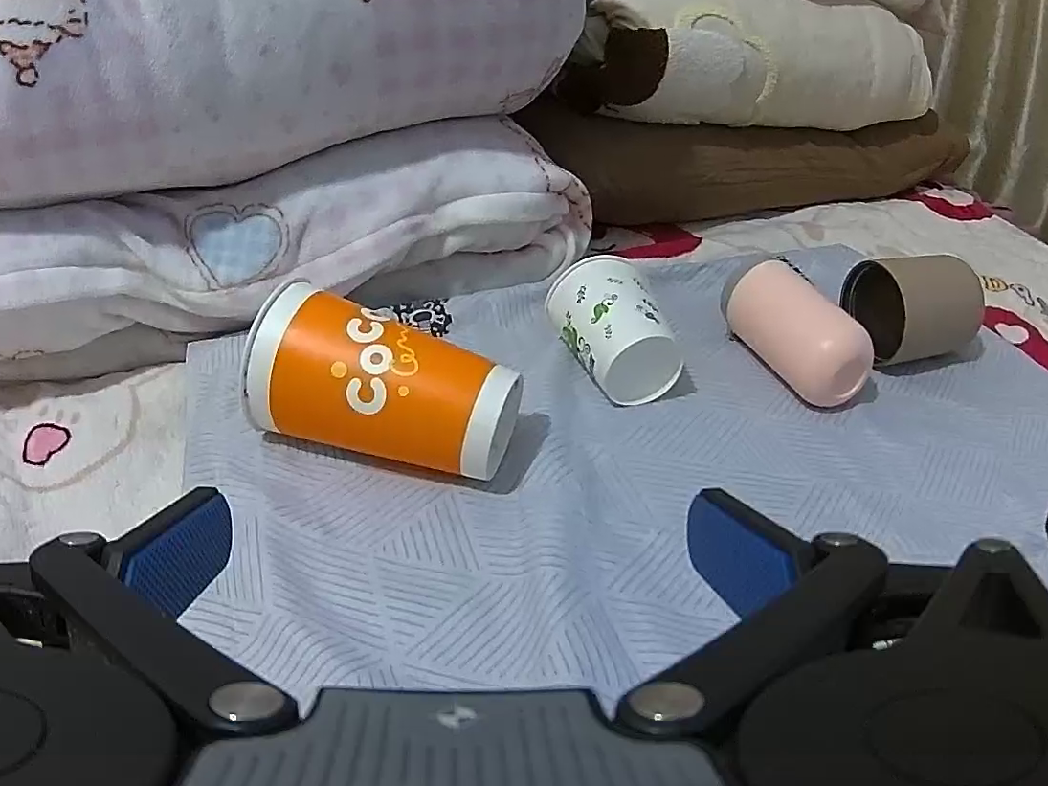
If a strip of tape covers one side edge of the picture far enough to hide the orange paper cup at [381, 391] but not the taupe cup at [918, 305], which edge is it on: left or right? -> left
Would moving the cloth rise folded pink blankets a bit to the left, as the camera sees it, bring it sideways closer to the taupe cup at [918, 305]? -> no
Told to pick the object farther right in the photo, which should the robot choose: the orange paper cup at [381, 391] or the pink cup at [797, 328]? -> the pink cup
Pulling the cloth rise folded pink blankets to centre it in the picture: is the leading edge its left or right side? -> right
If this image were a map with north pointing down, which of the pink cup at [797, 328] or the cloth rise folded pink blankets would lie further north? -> the pink cup
